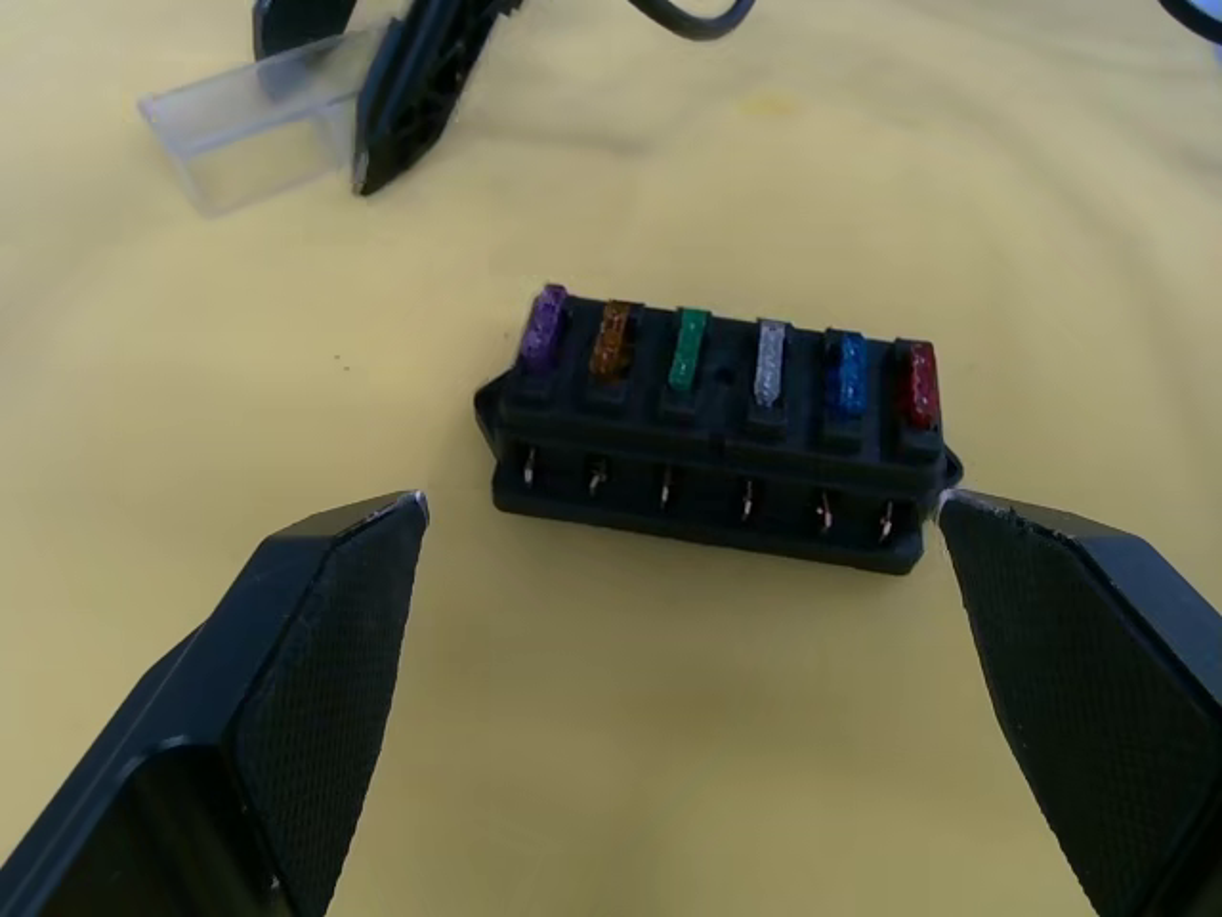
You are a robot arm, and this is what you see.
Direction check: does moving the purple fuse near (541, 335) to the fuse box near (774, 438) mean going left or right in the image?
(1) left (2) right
(2)
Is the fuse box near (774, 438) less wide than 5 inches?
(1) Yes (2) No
(1)
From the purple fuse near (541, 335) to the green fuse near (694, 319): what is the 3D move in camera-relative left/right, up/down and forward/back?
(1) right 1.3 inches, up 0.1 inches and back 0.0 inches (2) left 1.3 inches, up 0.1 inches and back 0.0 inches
(1)
